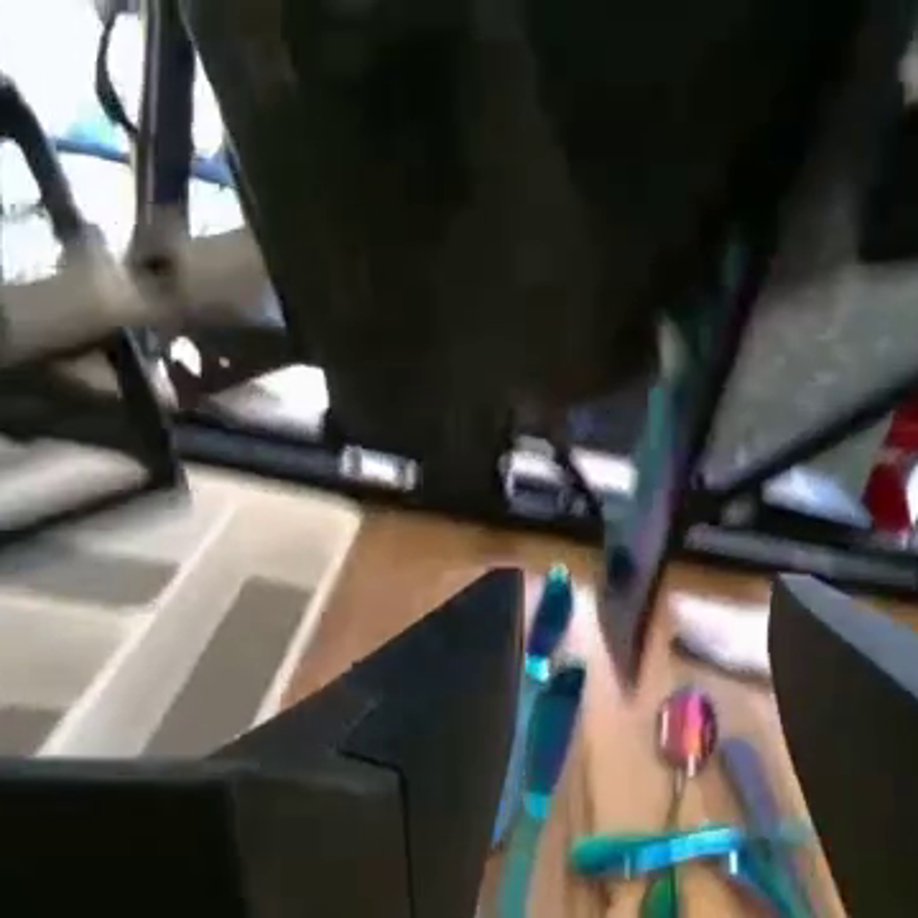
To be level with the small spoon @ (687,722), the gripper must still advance 0.232 meters.
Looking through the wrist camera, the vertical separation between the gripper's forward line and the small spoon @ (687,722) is 0.193 meters down.
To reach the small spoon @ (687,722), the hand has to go right.
